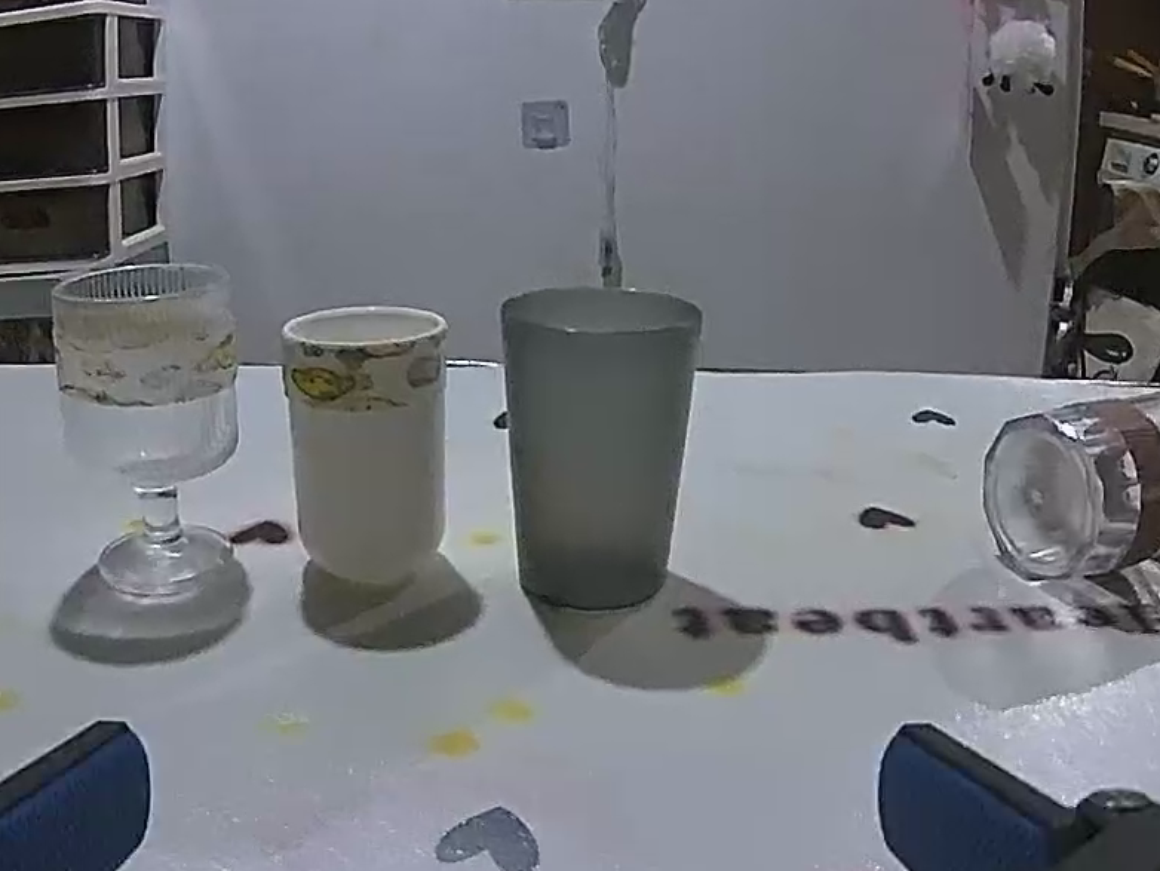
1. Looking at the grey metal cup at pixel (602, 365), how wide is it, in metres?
0.065 metres.
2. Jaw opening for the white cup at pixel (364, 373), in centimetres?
5.7 centimetres.
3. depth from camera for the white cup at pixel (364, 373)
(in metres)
0.394 metres.
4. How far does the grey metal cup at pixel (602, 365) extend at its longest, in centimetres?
12.1 centimetres.
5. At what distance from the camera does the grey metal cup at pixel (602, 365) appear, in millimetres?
384 millimetres.
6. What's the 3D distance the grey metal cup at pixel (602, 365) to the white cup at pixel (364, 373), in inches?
3.4 inches.
